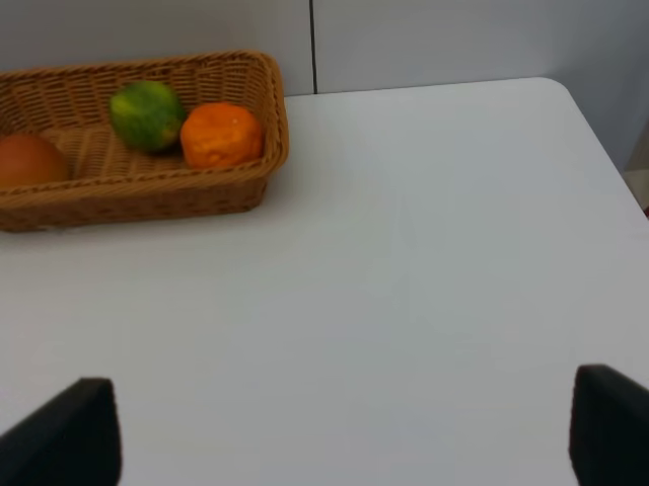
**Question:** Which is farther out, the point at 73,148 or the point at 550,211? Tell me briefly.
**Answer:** Farther: the point at 73,148

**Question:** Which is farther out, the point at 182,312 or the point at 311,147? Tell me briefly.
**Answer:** Farther: the point at 311,147

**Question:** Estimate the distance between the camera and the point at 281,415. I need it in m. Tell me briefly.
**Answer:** About 0.408 m.

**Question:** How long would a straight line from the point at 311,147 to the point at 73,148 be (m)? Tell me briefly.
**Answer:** 0.234 m or so.

